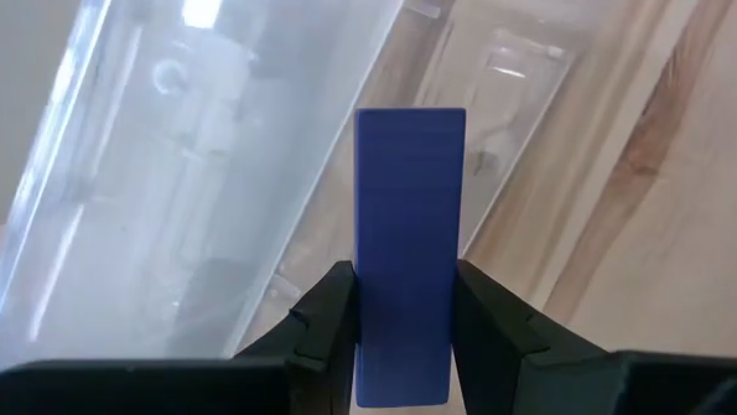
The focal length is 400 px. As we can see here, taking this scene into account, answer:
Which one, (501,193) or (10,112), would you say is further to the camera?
(10,112)

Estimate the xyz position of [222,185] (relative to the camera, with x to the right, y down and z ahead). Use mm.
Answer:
(-75, -11, 206)

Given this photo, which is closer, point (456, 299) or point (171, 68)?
point (456, 299)

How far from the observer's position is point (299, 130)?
195 mm

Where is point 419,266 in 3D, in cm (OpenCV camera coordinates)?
(1.2, 1.4, 9.2)

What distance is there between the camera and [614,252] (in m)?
0.170

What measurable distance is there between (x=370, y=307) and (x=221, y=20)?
0.173 meters

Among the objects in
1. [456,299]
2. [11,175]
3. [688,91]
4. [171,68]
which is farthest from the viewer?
[11,175]

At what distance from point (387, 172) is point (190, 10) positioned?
6.80 inches

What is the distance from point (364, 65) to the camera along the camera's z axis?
0.609 feet

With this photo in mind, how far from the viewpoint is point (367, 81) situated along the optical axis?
0.610 feet

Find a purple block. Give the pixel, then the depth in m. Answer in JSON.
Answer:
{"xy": [409, 234], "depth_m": 0.091}

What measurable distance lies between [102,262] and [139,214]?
0.039 metres

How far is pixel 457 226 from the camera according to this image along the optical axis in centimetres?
9.1

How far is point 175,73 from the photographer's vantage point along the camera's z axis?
206 millimetres

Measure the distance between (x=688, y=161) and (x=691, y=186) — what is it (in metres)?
0.010

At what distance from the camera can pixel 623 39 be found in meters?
0.163

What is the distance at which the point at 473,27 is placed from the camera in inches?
6.87
